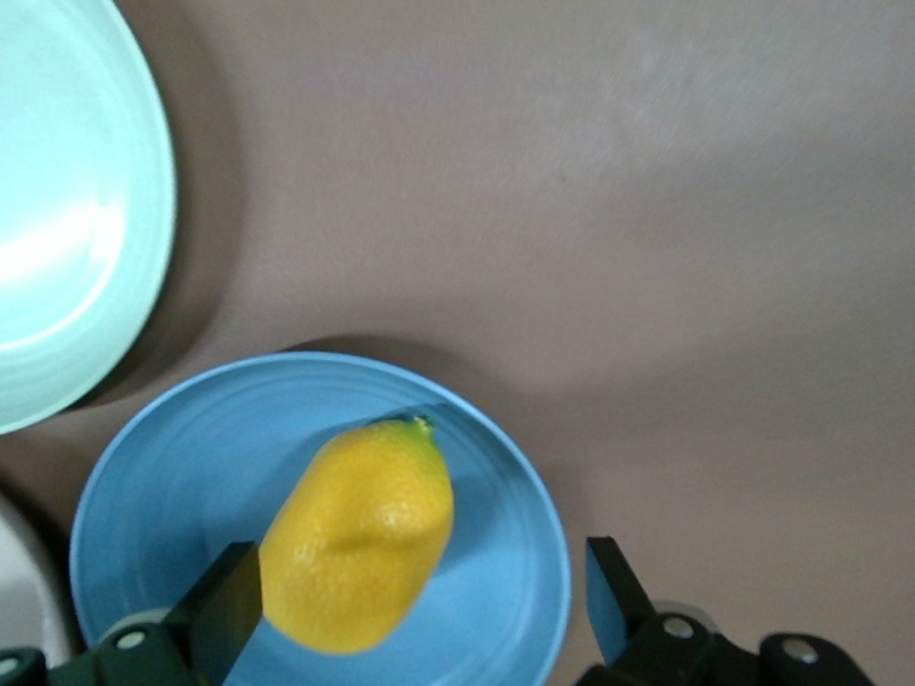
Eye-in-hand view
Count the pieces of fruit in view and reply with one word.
One
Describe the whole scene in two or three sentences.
A yellow lemon rests on a blue plate on a plain grayish-brown surface. Part of a pale mint-green dish shows at the upper left, and a whitish object is cut off at the lower left. Two dark gripper fingers reach in from the bottom edge.
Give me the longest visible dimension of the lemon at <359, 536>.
~3.3 inches
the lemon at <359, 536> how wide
~2.2 inches
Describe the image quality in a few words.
Slightly soft, with bright glare at left
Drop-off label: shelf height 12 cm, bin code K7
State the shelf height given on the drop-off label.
12 cm
